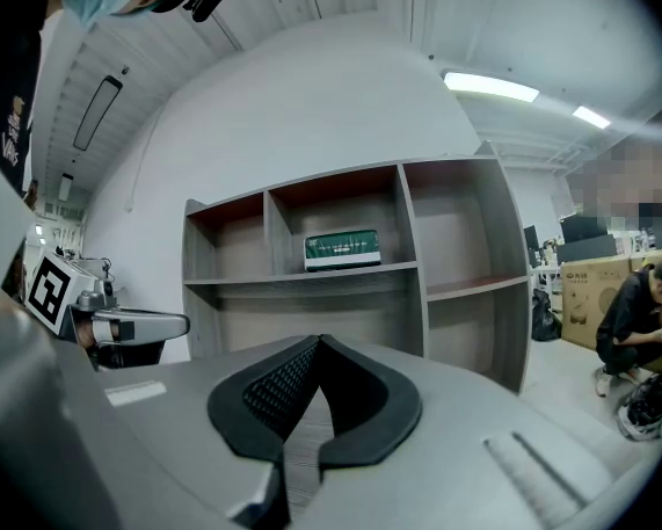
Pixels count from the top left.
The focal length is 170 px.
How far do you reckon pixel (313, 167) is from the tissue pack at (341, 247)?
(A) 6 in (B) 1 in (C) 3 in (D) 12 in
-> D
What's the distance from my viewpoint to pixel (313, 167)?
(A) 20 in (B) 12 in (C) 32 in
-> A
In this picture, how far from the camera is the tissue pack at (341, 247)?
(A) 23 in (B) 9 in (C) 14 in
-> C
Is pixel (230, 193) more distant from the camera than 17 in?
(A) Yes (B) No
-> A
